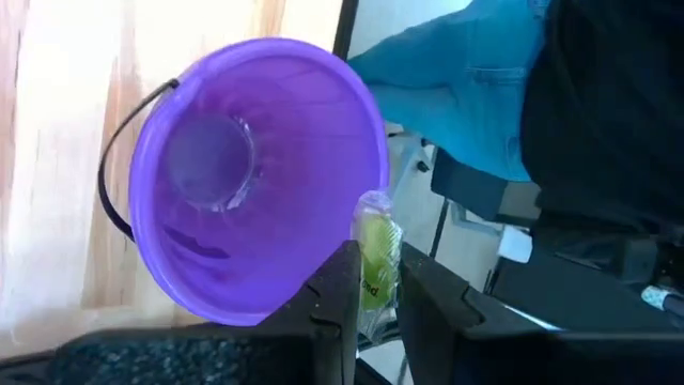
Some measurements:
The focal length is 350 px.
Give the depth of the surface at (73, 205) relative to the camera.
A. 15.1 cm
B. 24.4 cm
B
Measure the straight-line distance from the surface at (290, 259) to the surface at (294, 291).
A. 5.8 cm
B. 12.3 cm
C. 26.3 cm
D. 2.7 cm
D
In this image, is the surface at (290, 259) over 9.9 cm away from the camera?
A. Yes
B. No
A
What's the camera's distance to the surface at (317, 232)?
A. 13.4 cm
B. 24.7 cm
B
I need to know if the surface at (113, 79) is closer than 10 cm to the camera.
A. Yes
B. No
B
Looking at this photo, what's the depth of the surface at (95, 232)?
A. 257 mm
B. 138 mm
A
